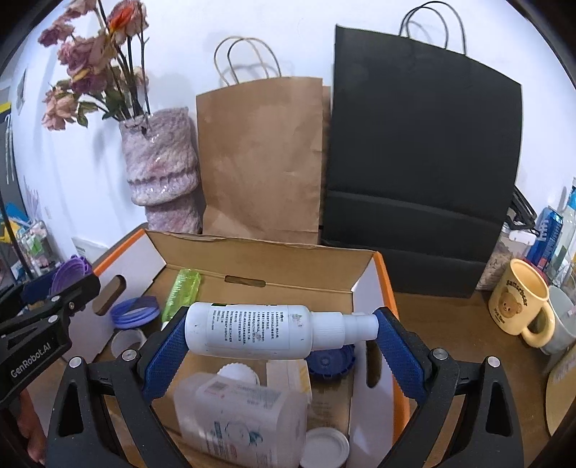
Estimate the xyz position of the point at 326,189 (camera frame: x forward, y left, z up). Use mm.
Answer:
(236, -46, 60)

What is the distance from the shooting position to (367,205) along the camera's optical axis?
23.0 centimetres

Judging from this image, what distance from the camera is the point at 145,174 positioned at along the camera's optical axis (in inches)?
10.42

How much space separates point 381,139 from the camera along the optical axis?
19.2 cm

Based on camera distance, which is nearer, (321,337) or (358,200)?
(321,337)

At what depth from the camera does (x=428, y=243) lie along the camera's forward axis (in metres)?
0.228

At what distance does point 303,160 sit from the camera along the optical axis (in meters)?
0.265

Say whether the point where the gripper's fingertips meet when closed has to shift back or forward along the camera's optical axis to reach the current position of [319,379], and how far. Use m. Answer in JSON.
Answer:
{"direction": "forward", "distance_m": 0.045}

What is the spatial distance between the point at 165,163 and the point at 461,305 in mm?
477

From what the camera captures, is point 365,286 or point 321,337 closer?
point 321,337

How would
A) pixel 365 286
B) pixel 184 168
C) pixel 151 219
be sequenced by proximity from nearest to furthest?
pixel 365 286 < pixel 184 168 < pixel 151 219

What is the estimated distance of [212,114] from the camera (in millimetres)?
276

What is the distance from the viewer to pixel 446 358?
58mm

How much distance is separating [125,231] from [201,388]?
24.42 inches

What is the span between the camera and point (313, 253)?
0.245 m

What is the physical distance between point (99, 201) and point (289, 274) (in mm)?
666

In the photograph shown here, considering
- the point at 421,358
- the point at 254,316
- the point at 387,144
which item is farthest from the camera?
the point at 387,144

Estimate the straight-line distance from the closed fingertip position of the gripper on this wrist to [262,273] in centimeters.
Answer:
15.2

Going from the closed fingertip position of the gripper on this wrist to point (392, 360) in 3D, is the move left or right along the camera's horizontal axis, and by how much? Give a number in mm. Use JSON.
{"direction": "right", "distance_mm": 47}

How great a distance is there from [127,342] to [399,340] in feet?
0.842

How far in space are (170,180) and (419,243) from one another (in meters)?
0.353

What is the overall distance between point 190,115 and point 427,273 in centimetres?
44.9

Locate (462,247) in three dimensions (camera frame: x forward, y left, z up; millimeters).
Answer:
(216, -227, -5)

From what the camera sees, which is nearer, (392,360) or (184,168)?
(392,360)

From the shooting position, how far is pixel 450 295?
0.250m

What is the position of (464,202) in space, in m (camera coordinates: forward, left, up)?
(0.191, -0.208, 0.048)

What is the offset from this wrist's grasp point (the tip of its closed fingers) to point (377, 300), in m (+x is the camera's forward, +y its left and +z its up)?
(0.061, -0.085, -0.017)
